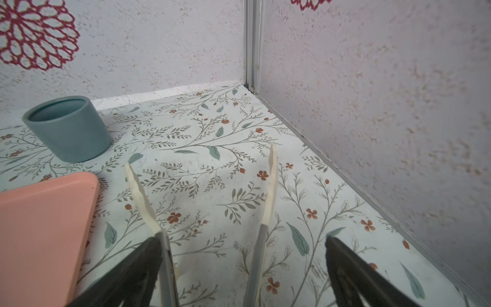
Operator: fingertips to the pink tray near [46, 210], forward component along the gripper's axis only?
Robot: 9.6 centimeters
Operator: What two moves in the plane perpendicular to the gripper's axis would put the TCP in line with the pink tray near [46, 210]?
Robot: Left by 23.9 centimeters / down by 6.9 centimeters
